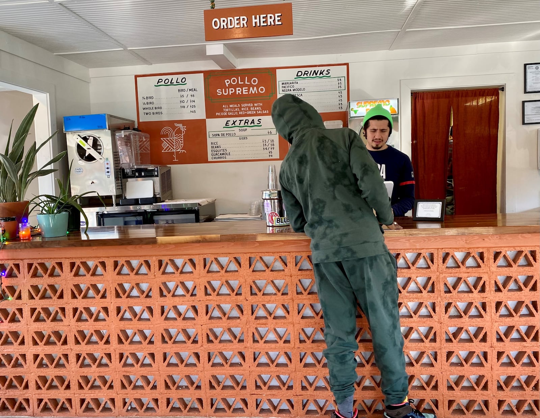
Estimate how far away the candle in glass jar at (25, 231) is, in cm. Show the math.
Endpoints: (25, 222), (25, 240)
Physical span ~ 10.5 cm
Apparent span = 240 - 222 = 18 px
Focal length ~ 400 px
Depth = focal length * physical span / apparent span = 400 * 10.5 / 18 = 233.3 cm
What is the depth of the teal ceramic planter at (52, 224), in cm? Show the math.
Endpoints: (36, 217), (68, 217)
Physical span ~ 19.3 cm
Apparent span = 68 - 36 = 32 px
Depth = focal length * physical span / apparent span = 400 * 19.3 / 32 = 241.2 cm
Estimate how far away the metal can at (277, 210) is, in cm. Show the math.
Endpoints: (268, 189), (278, 226)
Physical span ~ 22.9 cm
Apparent span = sqrt((278 - 268)**2 + (226 - 189)**2) = 38 px
Depth = focal length * physical span / apparent span = 400 * 22.9 / 38 = 241.1 cm
